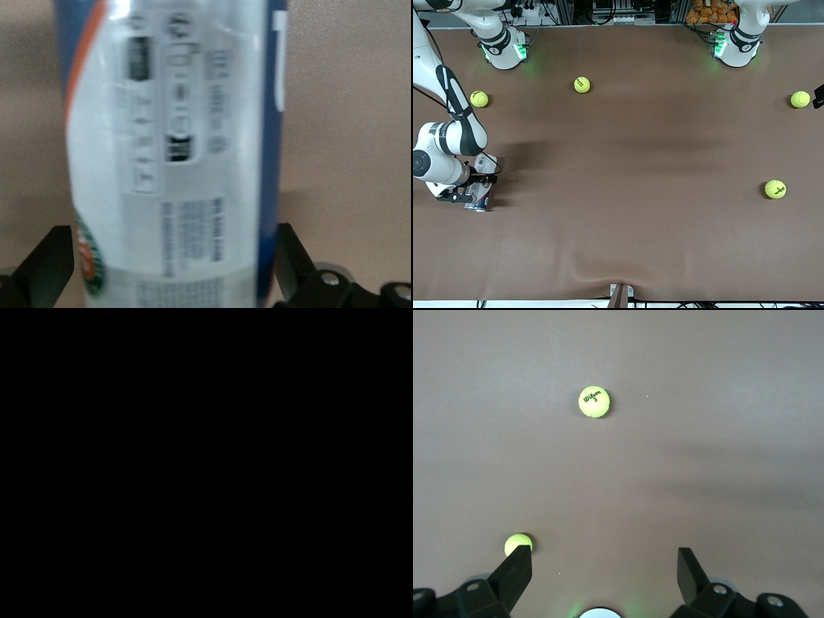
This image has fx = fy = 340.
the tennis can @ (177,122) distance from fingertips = 0.10 m
